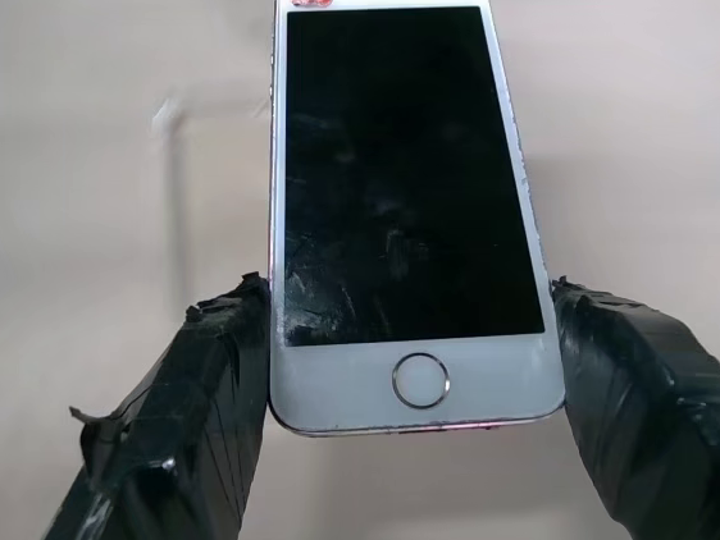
[request] Now find how far the phone at (401, 183) is from the point at (295, 339). Reply in plain English.
[reply] distance from the point at (295, 339) to the phone at (401, 183) is roughly 40 mm
[request] Now find how far the point at (566, 389) is from the point at (464, 170). Reply in plain English.
[reply] distance from the point at (464, 170) to the point at (566, 389) is roughly 49 mm
[request] Now find how far the point at (176, 341) is from the point at (374, 33). Reply in plain English.
[reply] distance from the point at (374, 33) to the point at (176, 341) is roughly 90 mm
[request] Now find how far the point at (171, 77) is from the point at (369, 397). Reply in plain English.
[reply] distance from the point at (369, 397) to the point at (171, 77) is roughly 155 mm
[request] Please tell me the depth of the point at (374, 33) as seen from the camera. Reply in plain English.
[reply] From the lens, the point at (374, 33) is about 124 mm away.
[request] Tell me the distance from the camera to the phone at (401, 183). Reply in plain English.
[reply] Measured from the camera, the phone at (401, 183) is 108 mm away.
[request] Distance of the point at (295, 339) from the lens? Reply in plain English.
[reply] The depth of the point at (295, 339) is 95 mm.
